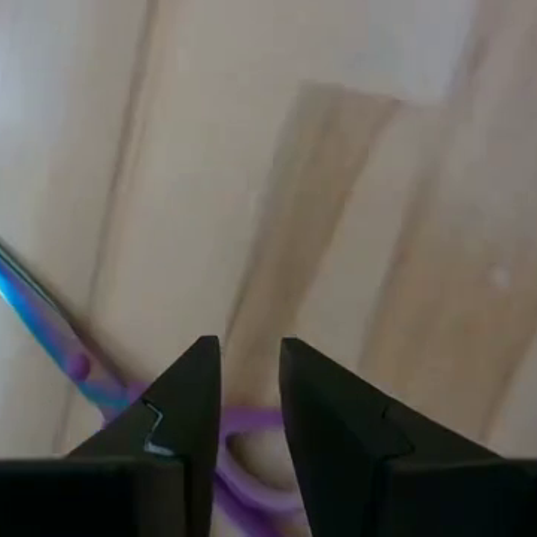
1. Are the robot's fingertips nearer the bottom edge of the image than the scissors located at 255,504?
no
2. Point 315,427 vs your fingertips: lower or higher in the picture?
lower
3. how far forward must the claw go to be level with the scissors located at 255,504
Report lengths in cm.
2.3 cm
